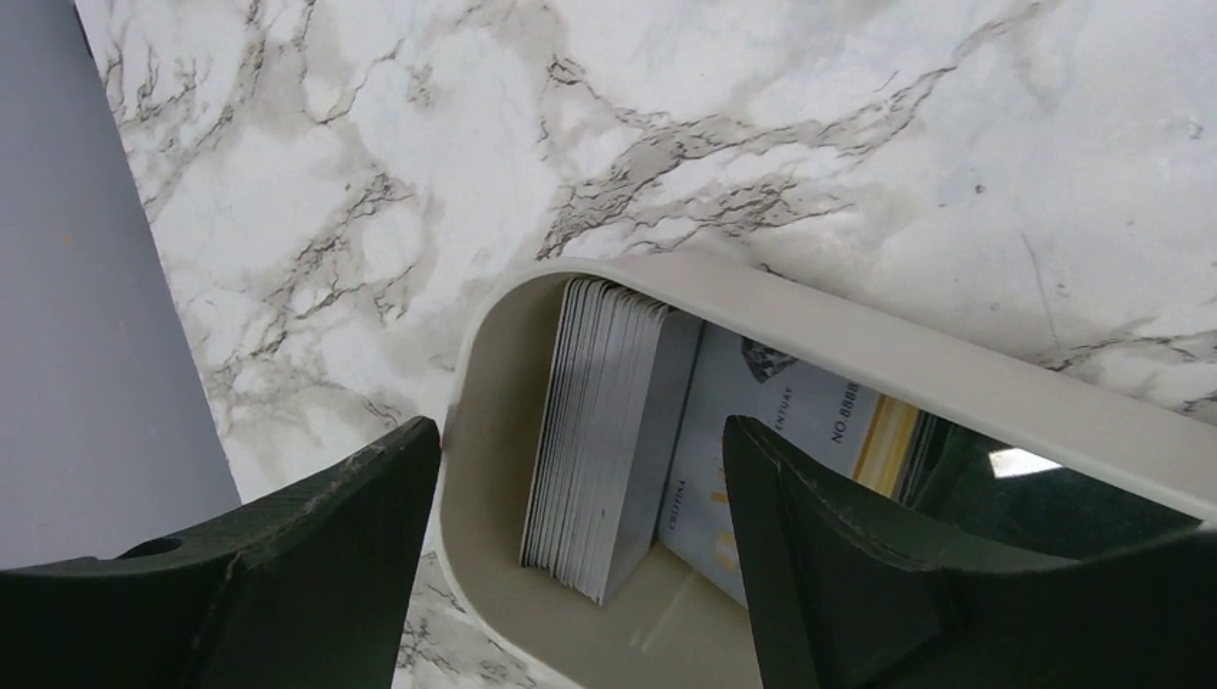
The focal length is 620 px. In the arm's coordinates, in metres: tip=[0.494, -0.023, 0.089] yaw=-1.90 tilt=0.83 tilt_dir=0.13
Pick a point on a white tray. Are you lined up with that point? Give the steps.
White tray: at (665, 639)
Where the gripper would land if lowered straight down: (602, 420)
Gap right in the image ≈ 0.013 m
Gap up in the image ≈ -0.064 m
Image right, in the arm's axes = (cos(yaw), sin(yaw)) = (cos(-1.90), sin(-1.90)) = (-0.323, -0.946)
Image up, in the arm's axes = (-sin(yaw), cos(yaw)) = (0.946, -0.323)
Move = gap right × image right + gap up × image up = 0.013 × (-0.323, -0.946) + (-0.064) × (0.946, -0.323) = (-0.065, 0.008) m
Target = tip + move = (0.494, -0.023) + (-0.065, 0.008) = (0.429, -0.015) m
Distance to move = √((-0.065)² + 0.008²) = 0.065 m
Lined up (within 0.02 m)? 0.065 ≥ 0.02, so no
